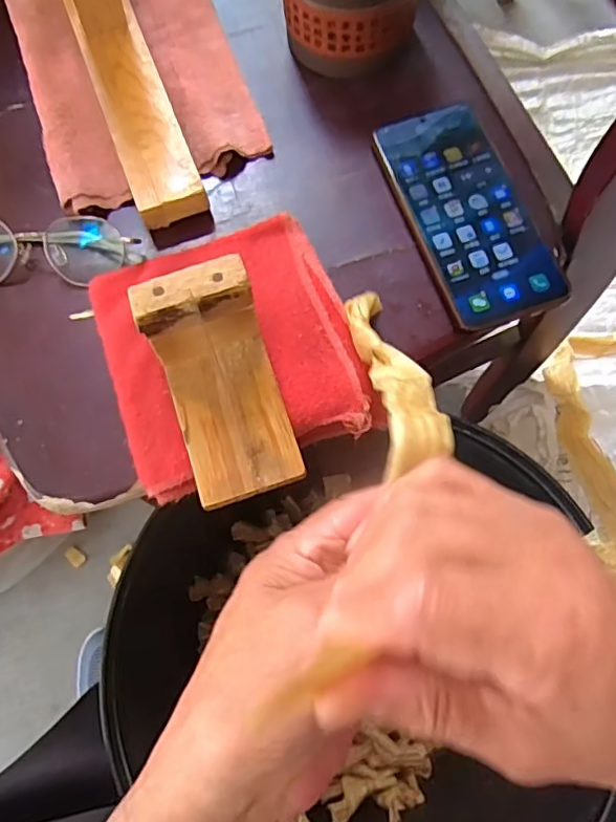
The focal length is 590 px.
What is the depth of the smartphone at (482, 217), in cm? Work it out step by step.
Opposite edges: (421, 115), (519, 319)
Physical size parallel to the image plane ≈ 15.0 cm
Size in the image = sqrt((519 - 421)^2 + (319 - 115)^2) = 226 px
Depth = focal length * physical size / size in the image = 590 * 15.0 / 226 = 39.2 cm
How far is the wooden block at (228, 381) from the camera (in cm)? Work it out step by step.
Opposite edges: (181, 269), (257, 495)
Physical size parallel to the image plane ≈ 12.7 cm
Size in the image = sqrt((257 - 181)^2 + (495 - 269)^2) = 238 px
Depth = focal length * physical size / size in the image = 590 * 12.7 / 238 = 31.5 cm
